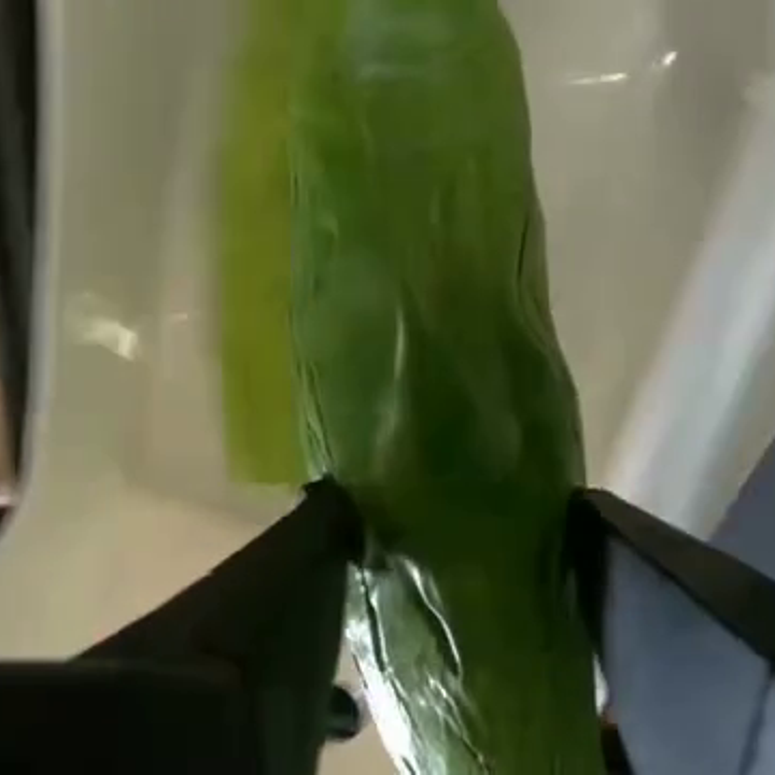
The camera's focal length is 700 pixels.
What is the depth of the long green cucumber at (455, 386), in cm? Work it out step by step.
Actual size ~ 4.0 cm
Opposite edges: (296, 400), (571, 377)
Size in the image = sqrt((571 - 296)**2 + (400 - 377)**2) = 276 px
Distance from the camera = focal length * actual size / size in the image = 700 * 4.0 / 276 = 10.1 cm
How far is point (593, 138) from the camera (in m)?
0.168
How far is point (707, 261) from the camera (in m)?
0.178
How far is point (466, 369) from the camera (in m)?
0.093
